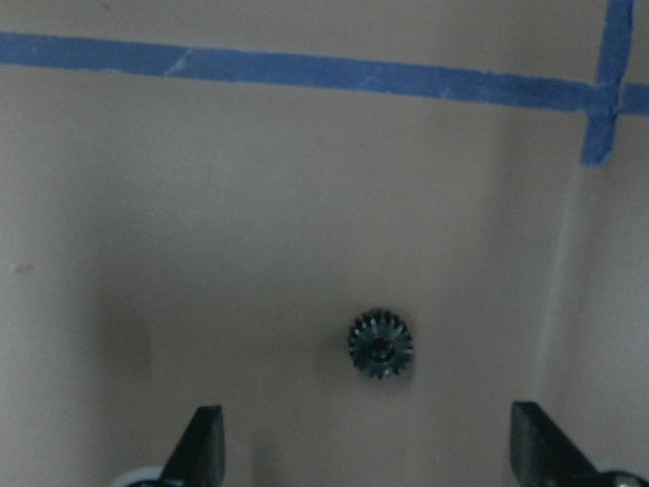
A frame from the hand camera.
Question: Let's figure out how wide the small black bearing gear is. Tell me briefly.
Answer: The breadth of the small black bearing gear is about 22 millimetres.

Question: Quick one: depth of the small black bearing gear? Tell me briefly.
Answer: The small black bearing gear appears at a camera distance of 163 millimetres.

